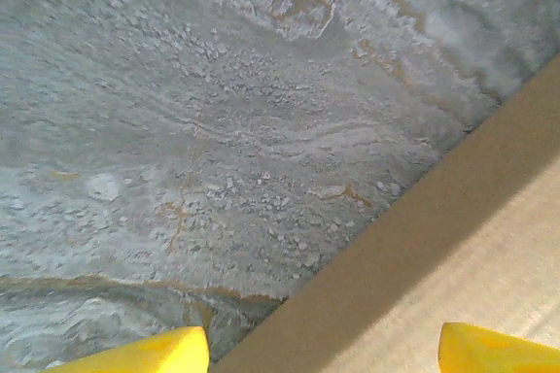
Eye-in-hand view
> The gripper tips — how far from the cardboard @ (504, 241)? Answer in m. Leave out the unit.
0.061
